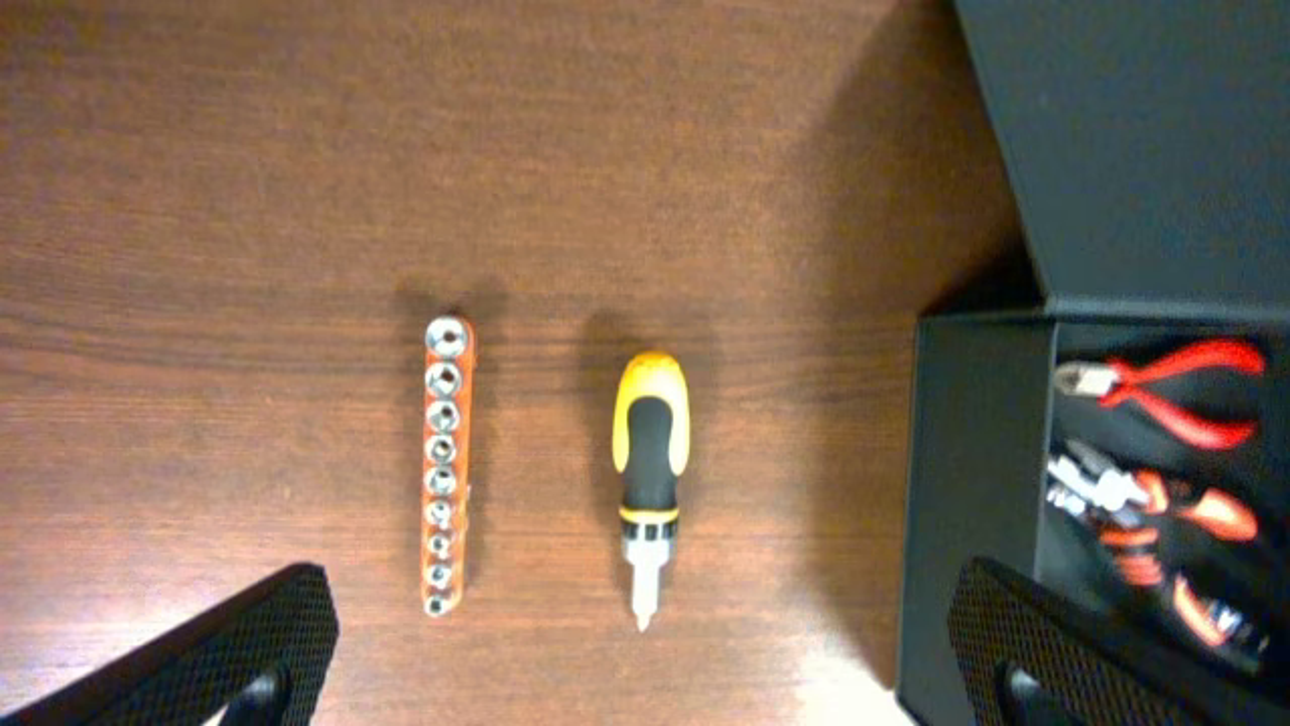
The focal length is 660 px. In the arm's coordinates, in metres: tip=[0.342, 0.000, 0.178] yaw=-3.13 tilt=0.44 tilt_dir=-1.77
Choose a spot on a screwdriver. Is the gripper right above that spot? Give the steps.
Screwdriver: at (652, 410)
Going straight down, the gripper lands at: (601, 431)
Error right in the picture ≈ 0.018 m
Error up in the picture ≈ 0.013 m
Picture right, in the arm's axes = (cos(yaw), sin(yaw)) = (cos(-3.13), sin(-3.13)) = (-1.000, -0.012)
Picture up, in the arm's axes = (-sin(yaw), cos(yaw)) = (0.012, -1.000)
Move = error right * picture right + error up * picture up = 0.018 * (-1.000, -0.012) + 0.013 * (0.012, -1.000) = (-0.018, -0.013) m
New position = tip + move = (0.342, 0.000) + (-0.018, -0.013) = (0.324, -0.013) m
Distance to move = sqrt((-0.018)^2 + (-0.013)^2) = 0.022 m
Lined up (within 0.02 m)? 0.022 >= 0.02, so no
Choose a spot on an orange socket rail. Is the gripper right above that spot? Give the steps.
Orange socket rail: at (450, 333)
Going straight down, the gripper lands at: (601, 431)
Error right in the picture ≈ -0.061 m
Error up in the picture ≈ 0.042 m
Picture right, in the arm's axes = (cos(yaw), sin(yaw)) = (cos(-3.13), sin(-3.13)) = (-1.000, -0.012)
Picture up, in the arm's axes = (-sin(yaw), cos(yaw)) = (0.012, -1.000)
Move = error right * picture right + error up * picture up = -0.061 * (-1.000, -0.012) + 0.042 * (0.012, -1.000) = (0.062, -0.041) m
New position = tip + move = (0.342, 0.000) + (0.062, -0.041) = (0.404, -0.041) m
Distance to move = sqrt(0.062^2 + (-0.041)^2) = 0.074 m
Lined up (within 0.02 m)? 0.074 >= 0.02, so no
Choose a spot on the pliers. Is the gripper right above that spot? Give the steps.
Pliers: at (1109, 380)
Going straight down, the gripper lands at: (601, 431)
Error right in the picture ≈ 0.233 m
Error up in the picture ≈ 0.025 m
Picture right, in the arm's axes = (cos(yaw), sin(yaw)) = (cos(-3.13), sin(-3.13)) = (-1.000, -0.012)
Picture up, in the arm's axes = (-sin(yaw), cos(yaw)) = (0.012, -1.000)
Move = error right * picture right + error up * picture up = 0.233 * (-1.000, -0.012) + 0.025 * (0.012, -1.000) = (-0.233, -0.028) m
New position = tip + move = (0.342, 0.000) + (-0.233, -0.028) = (0.109, -0.028) m
Distance to move = sqrt((-0.233)^2 + (-0.028)^2) = 0.235 m
Lined up (within 0.02 m)? 0.235 >= 0.02, so no
